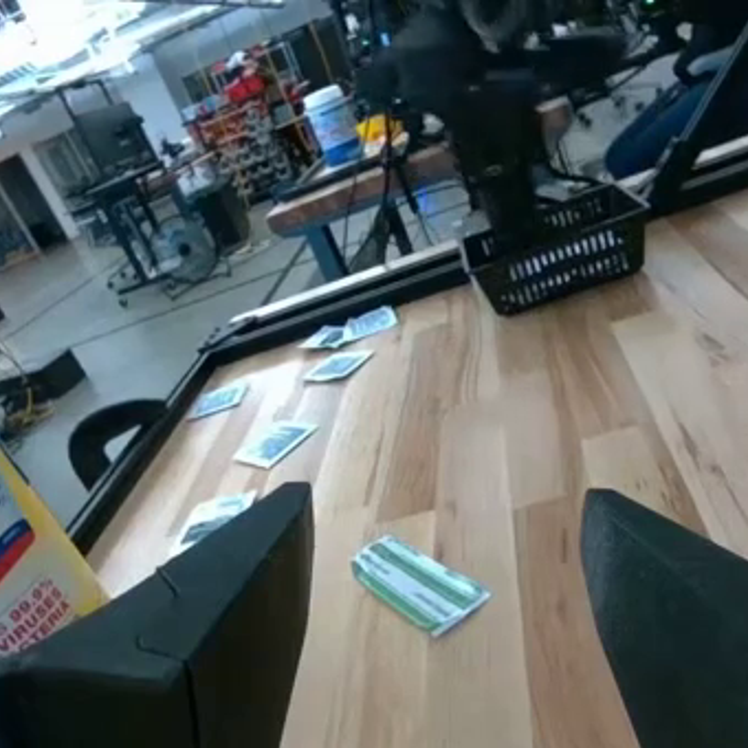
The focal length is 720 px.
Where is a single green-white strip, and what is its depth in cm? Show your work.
Position in the image: (423, 577)
Endpoints: (398, 612), (434, 558)
Size in pixels = √((434 − 398)² + (612 − 558)²) = 65 px
True size ≈ 3.5 cm
Distance from the camera = focal length × true size / size in pixels = 720 × 3.5 / 65 = 38.8 cm
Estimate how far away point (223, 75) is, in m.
4.818
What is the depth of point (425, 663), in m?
0.319
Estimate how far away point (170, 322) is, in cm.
398.9
